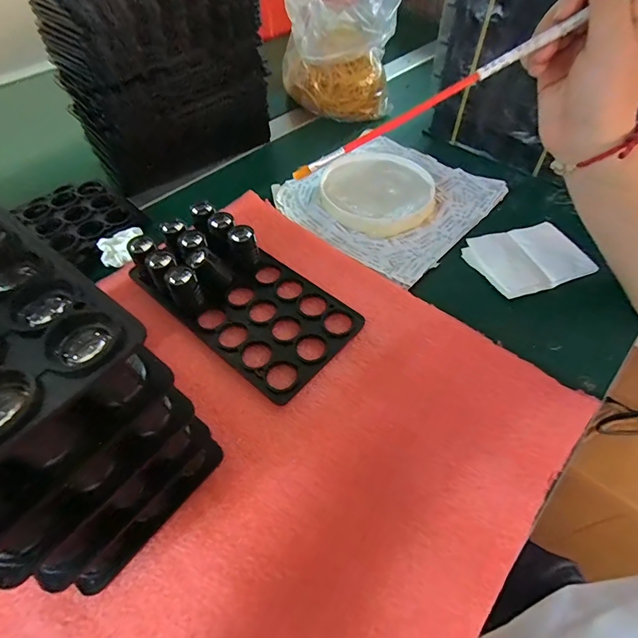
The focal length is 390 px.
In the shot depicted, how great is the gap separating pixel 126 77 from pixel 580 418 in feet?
1.519

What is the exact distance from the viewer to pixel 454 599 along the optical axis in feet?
0.678

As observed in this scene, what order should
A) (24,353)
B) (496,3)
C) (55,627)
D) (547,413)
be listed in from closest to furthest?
(24,353), (55,627), (547,413), (496,3)

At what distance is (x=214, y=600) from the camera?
21.1cm

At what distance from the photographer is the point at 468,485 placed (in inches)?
9.51

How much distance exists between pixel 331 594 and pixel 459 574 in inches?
2.78

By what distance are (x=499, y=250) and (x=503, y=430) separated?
18.1 centimetres

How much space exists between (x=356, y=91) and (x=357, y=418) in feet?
1.390

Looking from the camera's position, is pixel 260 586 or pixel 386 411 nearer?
pixel 260 586

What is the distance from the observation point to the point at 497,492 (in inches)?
9.40

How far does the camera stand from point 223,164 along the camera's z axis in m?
0.469

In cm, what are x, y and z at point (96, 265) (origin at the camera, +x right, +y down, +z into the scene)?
(-20.3, -4.8, 35.6)

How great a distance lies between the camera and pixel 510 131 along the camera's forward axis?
430 millimetres

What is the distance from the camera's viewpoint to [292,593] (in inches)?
8.41

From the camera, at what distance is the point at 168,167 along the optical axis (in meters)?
0.429

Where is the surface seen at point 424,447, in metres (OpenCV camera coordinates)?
(0.069, 0.084, 0.258)

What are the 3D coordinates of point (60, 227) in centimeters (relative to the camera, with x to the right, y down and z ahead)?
(-24.3, -8.6, 36.8)

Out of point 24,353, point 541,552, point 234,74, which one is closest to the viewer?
point 24,353

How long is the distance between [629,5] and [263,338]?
0.312 meters

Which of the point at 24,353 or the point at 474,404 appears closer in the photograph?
the point at 24,353

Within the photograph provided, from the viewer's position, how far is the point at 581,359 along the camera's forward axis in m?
0.305

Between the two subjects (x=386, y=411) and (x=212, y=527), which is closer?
(x=212, y=527)

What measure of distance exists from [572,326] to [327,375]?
8.19 inches
